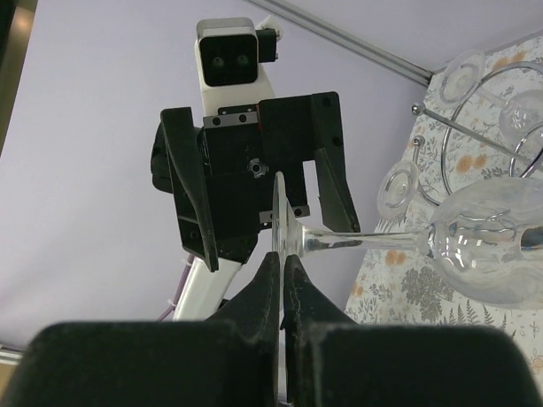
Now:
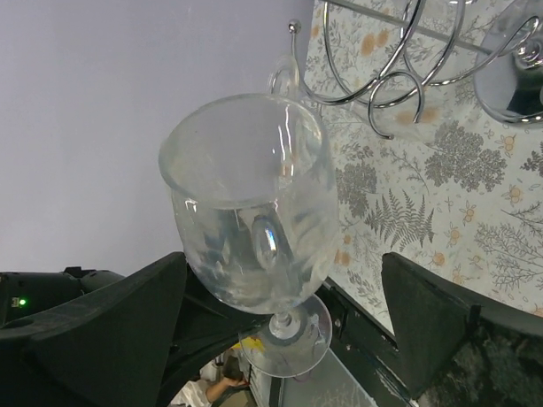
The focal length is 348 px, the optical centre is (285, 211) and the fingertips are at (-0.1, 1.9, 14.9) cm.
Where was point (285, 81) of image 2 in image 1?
[402, 182]
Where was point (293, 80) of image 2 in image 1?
[411, 182]
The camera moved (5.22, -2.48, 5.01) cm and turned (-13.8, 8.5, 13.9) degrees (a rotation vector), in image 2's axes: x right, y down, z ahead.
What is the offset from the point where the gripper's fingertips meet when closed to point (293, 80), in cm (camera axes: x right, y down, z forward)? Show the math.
In image 1: (411, 182)
Lens distortion: small
Without the rotation = (411, 182) rotated by (13.8, -8.5, -13.9) degrees = (340, 73)
Shift in x = 340 - 293 = 47 px
Pixels from centre = 340 - 285 = 55 px
Depth = (focal length * move right - pixels from centre * move ahead) / shift = (348 * 5.22 - 55 * 5.01) / 47 = (1816.56 - 275.55) / 47 = 1541.01 / 47 = 32.8 cm
Right of the camera ≈ 0.8 cm
Down from the camera ≈ -12.5 cm
Offset = (right, down, depth) - fingertips = (0.8, -12.5, 32.8) - (-0.1, 1.9, 14.9) = (0.9, -14.4, 17.9) cm
Between the fingers? no
